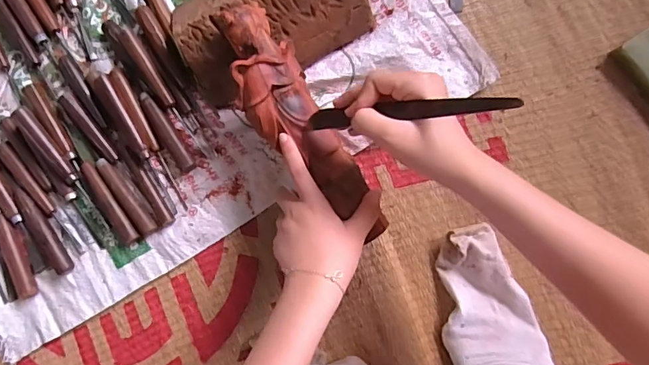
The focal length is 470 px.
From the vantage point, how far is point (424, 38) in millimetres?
532

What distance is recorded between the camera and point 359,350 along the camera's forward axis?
21.52 inches

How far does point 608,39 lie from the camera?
54.0 centimetres

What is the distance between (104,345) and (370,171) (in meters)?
0.385

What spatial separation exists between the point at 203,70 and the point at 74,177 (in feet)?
0.676

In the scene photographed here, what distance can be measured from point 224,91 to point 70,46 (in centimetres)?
21.5

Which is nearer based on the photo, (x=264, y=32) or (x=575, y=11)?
(x=264, y=32)

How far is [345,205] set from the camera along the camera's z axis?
0.454m

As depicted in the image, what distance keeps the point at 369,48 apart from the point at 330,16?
0.186ft

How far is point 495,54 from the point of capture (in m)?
0.544

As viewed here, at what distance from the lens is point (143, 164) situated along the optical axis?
0.542m

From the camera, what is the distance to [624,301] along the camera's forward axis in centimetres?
32.8

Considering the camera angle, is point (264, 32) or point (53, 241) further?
point (53, 241)

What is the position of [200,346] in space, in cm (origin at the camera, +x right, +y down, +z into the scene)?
(-14.8, 19.5, 55.0)

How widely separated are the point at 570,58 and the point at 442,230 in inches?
9.03

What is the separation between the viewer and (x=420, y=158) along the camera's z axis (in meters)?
0.375

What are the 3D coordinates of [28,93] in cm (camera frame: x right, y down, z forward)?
(-36.3, -10.9, 53.7)

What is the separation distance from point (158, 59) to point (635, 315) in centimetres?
49.7

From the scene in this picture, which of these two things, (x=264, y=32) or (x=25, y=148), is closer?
(x=264, y=32)

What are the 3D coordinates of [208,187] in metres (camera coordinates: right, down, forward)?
(-0.139, 0.005, 0.548)

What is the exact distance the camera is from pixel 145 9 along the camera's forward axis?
21.04 inches
